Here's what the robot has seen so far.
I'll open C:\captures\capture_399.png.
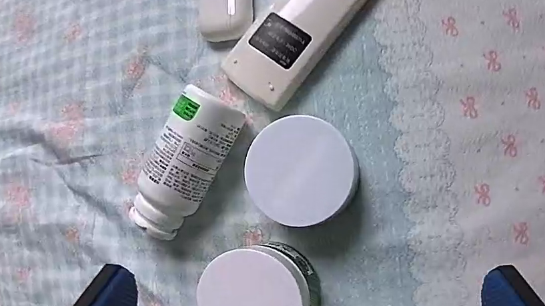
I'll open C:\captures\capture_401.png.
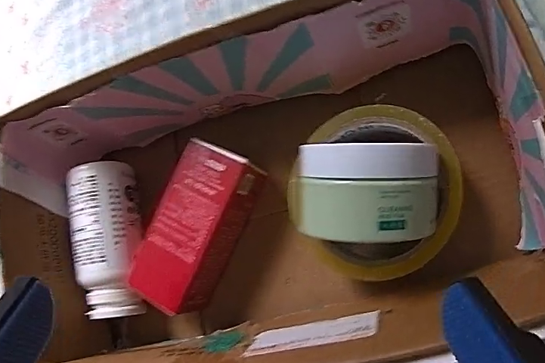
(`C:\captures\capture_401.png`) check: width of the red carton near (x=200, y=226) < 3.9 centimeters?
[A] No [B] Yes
A
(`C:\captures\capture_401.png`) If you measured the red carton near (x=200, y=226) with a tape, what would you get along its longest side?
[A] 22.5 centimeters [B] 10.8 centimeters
B
